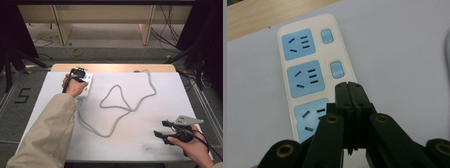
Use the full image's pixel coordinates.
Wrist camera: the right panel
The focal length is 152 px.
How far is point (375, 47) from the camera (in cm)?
18.9
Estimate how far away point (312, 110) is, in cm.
14.0
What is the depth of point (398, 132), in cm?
6.2
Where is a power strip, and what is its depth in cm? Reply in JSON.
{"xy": [305, 73], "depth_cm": 15.3}
